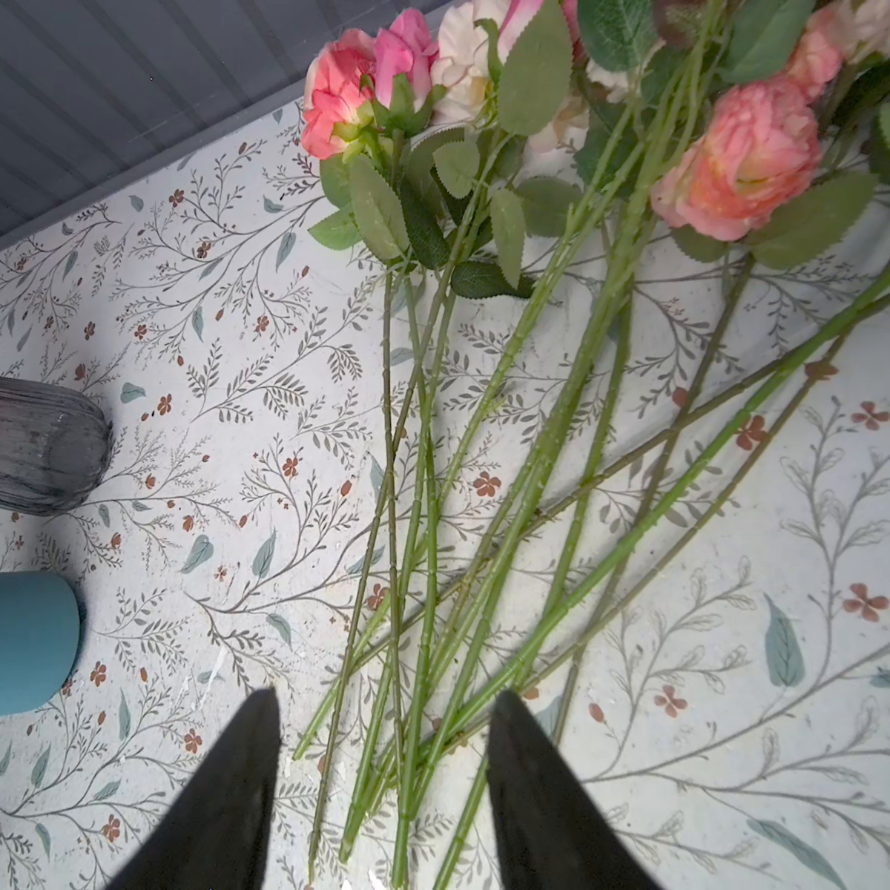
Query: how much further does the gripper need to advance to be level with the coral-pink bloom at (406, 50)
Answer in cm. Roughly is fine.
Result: 33cm
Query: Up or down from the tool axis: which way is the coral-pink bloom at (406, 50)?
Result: up
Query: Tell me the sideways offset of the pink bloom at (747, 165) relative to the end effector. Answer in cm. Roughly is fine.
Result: 16cm right
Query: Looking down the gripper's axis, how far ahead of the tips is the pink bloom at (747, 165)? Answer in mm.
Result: 184mm
